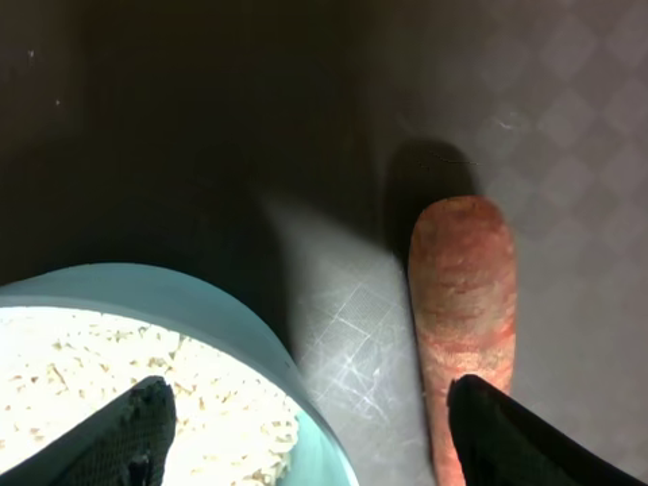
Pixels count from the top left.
Looking at this photo, what's the depth of the carrot, in cm? Roughly is fine. Use a full sentence.
Answer: The camera's distance to the carrot comes out to 11 centimeters.
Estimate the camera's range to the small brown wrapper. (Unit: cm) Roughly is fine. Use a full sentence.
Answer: I can't answer that: there isn't a small brown wrapper in the photo.
